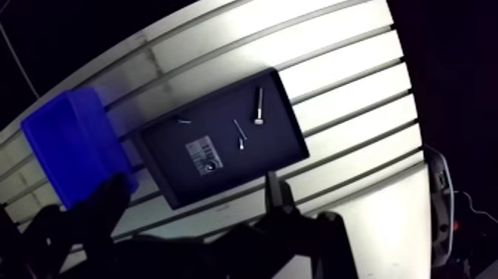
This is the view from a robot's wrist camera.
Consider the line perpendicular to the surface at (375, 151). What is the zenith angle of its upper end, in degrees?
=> Around 0 degrees.
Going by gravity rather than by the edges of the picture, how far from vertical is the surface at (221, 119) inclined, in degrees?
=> Around 89 degrees.
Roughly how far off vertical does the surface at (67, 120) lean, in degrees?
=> Around 88 degrees.
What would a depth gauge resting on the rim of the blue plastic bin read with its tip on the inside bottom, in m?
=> Around 0.07 m.
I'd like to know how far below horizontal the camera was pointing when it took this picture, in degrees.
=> Around 71 degrees.
